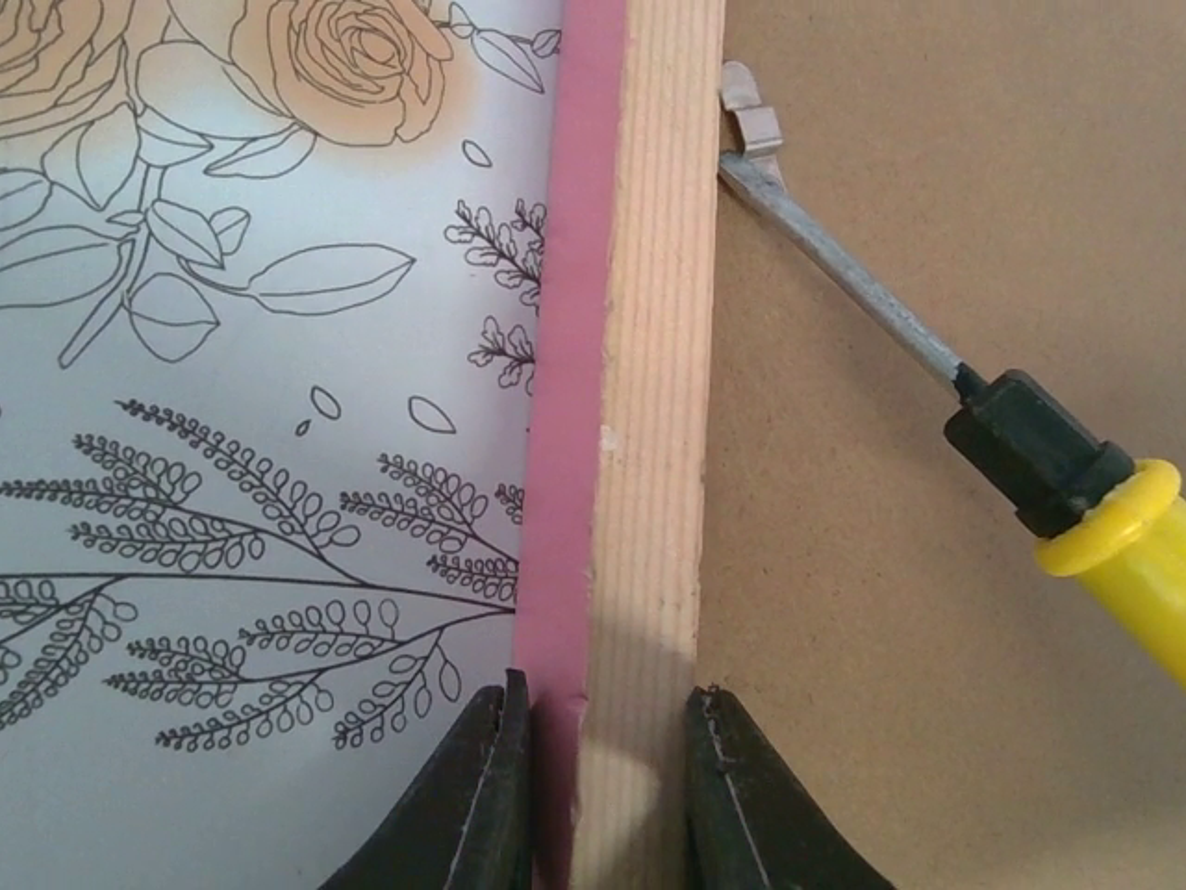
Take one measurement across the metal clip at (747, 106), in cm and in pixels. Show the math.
Actual span ≈ 1.9 cm
Endpoints: (730, 62), (779, 187)
Span in pixels = √((779 - 730)² + (187 - 62)²) = 134 px
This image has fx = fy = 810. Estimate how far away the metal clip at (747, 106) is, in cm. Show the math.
Distance = focal length · actual span / span in pixels = 810 · 1.9 / 134 = 11.5 cm
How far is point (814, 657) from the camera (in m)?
0.117
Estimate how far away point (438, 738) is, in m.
0.098
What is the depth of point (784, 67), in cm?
13.0
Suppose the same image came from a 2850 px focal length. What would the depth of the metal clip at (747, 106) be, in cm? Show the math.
Distance = focal length · actual span / span in pixels = 2850 · 1.9 / 134 = 40.4 cm
